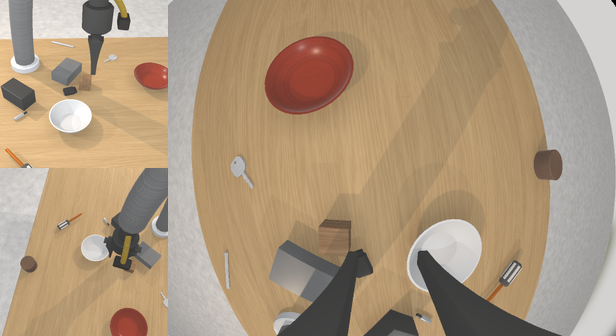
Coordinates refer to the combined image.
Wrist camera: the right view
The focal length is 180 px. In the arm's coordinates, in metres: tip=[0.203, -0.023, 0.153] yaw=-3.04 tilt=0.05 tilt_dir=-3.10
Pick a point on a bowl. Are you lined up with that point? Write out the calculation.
Bowl: at (447, 250)
Where the gripper would land: (377, 218)
Gap right in the image ~ 0.100 m
Gap up in the image ~ -0.050 m
Image right, in the arm's axes = (cos(yaw), sin(yaw)) = (cos(-3.04), sin(-3.04)) = (-0.995, -0.101)
Image up, in the arm's axes = (-sin(yaw), cos(yaw)) = (0.101, -0.995)
Move = gap right * image right + gap up * image up = 0.100 * (-0.995, -0.101) + (-0.050) * (0.101, -0.995) = (-0.105, 0.040) m
New position = tip + move = (0.203, -0.023) + (-0.105, 0.040) = (0.098, 0.017) m
Length of the move = sqrt((-0.105)**2 + 0.040**2) = 0.112 m
Lined up (within 0.02 m)? 0.112 >= 0.02, so no
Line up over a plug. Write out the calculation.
Plug: at (363, 265)
Where the gripper would land: (377, 218)
Gap right in the image ~ -0.018 m
Gap up in the image ~ -0.061 m
Image right, in the arm's axes = (cos(yaw), sin(yaw)) = (cos(-3.04), sin(-3.04)) = (-0.995, -0.101)
Image up, in the arm's axes = (-sin(yaw), cos(yaw)) = (0.101, -0.995)
Move = gap right * image right + gap up * image up = -0.018 * (-0.995, -0.101) + (-0.061) * (0.101, -0.995) = (0.012, 0.063) m
New position = tip + move = (0.203, -0.023) + (0.012, 0.063) = (0.215, 0.040) m
Length of the move = sqrt(0.012**2 + 0.063**2) = 0.064 m
Lined up before the move (within 0.02 m)? 0.064 >= 0.02, so no
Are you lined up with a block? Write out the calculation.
Block: at (334, 237)
Where the gripper would land: (377, 218)
Gap right in the image ~ -0.049 m
Gap up in the image ~ -0.014 m
Image right, in the arm's axes = (cos(yaw), sin(yaw)) = (cos(-3.04), sin(-3.04)) = (-0.995, -0.101)
Image up, in the arm's axes = (-sin(yaw), cos(yaw)) = (0.101, -0.995)
Move = gap right * image right + gap up * image up = -0.049 * (-0.995, -0.101) + (-0.014) * (0.101, -0.995) = (0.047, 0.019) m
New position = tip + move = (0.203, -0.023) + (0.047, 0.019) = (0.250, -0.004) m
Length of the move = sqrt(0.047**2 + 0.019**2) = 0.051 m
Lined up (within 0.02 m)? 0.051 >= 0.02, so no
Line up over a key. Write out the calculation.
Key: at (240, 169)
Where the gripper would land: (377, 218)
Gap right in the image ~ -0.198 m
Gap up in the image ~ 0.062 m
Image right, in the arm's axes = (cos(yaw), sin(yaw)) = (cos(-3.04), sin(-3.04)) = (-0.995, -0.101)
Image up, in the arm's axes = (-sin(yaw), cos(yaw)) = (0.101, -0.995)
Move = gap right * image right + gap up * image up = -0.198 * (-0.995, -0.101) + 0.062 * (0.101, -0.995) = (0.203, -0.042) m
New position = tip + move = (0.203, -0.023) + (0.203, -0.042) = (0.406, -0.065) m
Length of the move = sqrt(0.203**2 + (-0.042)**2) = 0.207 m
Lined up before the move (within 0.02 m)? 0.207 >= 0.02, so no
